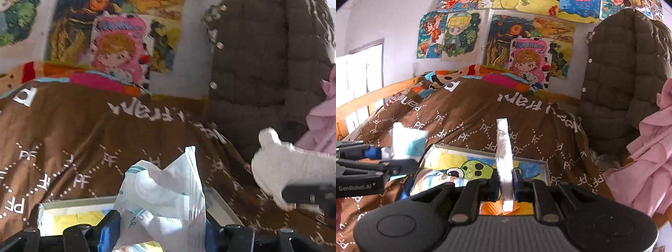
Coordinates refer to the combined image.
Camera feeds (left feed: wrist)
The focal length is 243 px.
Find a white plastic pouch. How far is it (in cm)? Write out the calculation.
Pixel: (168, 203)
Edges: (121, 218), (205, 212)
Span in pixels = √((205 − 121)² + (218 − 212)²) = 84 px
Actual span ≈ 4.9 cm
Distance from the camera = focal length × actual span / span in pixels = 243 × 4.9 / 84 = 14.2 cm
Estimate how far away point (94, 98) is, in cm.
56.4
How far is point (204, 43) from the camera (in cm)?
100.3
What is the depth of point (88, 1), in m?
0.773
